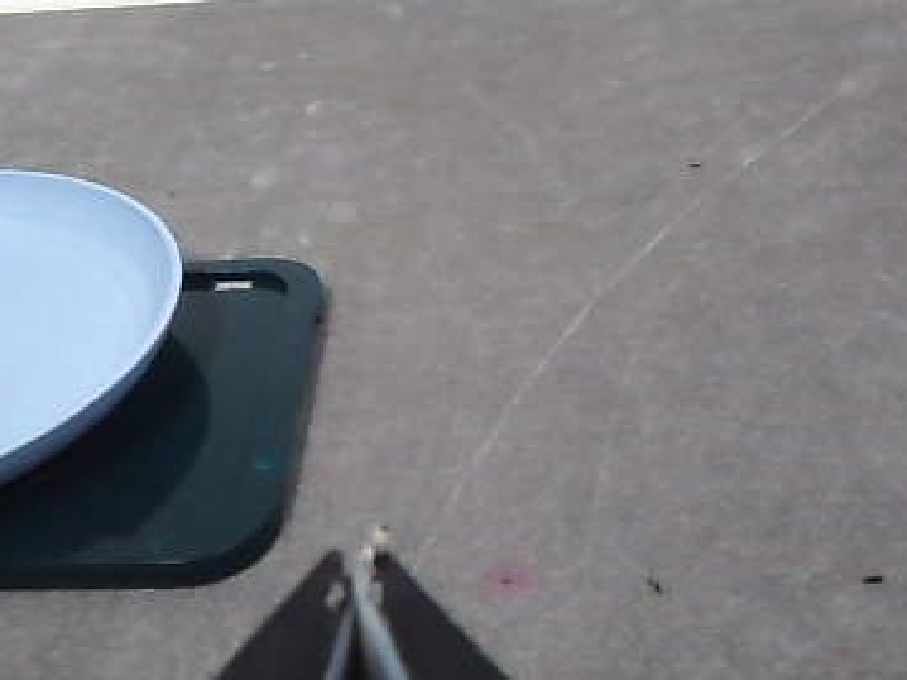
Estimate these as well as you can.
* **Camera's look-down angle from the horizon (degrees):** 34
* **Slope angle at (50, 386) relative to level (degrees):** 8
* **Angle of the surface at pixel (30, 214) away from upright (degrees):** 50
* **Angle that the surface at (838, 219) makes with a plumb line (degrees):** 90
